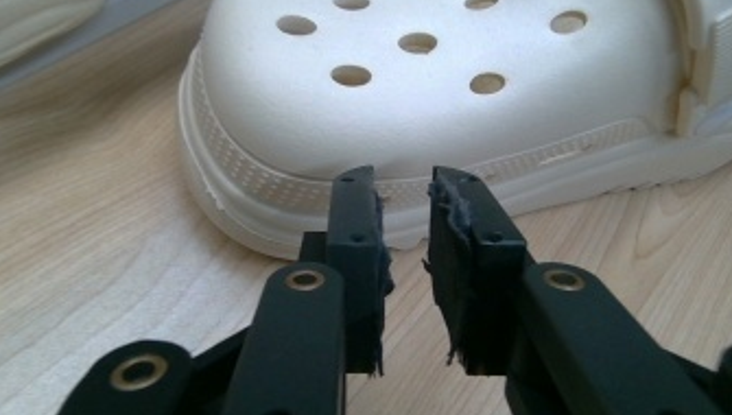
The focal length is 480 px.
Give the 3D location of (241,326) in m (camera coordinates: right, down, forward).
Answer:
(-0.038, 0.037, 0.145)

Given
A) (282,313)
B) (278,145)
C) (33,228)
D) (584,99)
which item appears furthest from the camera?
(33,228)

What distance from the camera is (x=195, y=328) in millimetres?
142

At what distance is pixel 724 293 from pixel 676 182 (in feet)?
0.167

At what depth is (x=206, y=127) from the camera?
0.111m

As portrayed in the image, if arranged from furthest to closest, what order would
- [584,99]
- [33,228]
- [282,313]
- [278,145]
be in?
[33,228] > [584,99] > [278,145] > [282,313]

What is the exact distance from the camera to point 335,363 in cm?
5.7

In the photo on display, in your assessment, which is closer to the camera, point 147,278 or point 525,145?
point 525,145

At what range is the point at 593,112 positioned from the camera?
0.127 m

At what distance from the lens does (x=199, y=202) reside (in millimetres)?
150

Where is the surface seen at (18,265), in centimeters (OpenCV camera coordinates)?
(-10.2, 1.7, 13.7)

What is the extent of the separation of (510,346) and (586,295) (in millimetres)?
17

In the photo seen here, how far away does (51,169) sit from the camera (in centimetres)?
15.1

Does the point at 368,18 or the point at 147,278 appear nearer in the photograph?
the point at 368,18

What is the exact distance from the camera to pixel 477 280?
0.075 metres

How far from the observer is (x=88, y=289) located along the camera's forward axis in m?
0.139

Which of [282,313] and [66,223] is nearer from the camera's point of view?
[282,313]

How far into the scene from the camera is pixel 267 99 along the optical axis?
0.325 feet

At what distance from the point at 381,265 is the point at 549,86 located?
66 millimetres

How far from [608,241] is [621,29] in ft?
0.338

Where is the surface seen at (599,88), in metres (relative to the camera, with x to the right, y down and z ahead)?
(0.061, -0.031, 0.124)

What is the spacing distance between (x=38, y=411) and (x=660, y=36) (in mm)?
197
